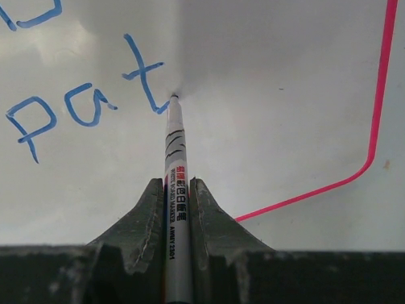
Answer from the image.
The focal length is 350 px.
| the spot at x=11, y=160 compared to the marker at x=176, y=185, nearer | the marker at x=176, y=185 |
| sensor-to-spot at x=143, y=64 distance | 17.9 cm |
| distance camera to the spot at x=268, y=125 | 23.1 cm |
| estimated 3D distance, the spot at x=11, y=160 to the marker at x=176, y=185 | 12.6 cm |
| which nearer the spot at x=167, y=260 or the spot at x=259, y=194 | the spot at x=167, y=260 |
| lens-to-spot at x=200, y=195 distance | 11.9 cm |
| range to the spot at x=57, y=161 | 21.0 cm |
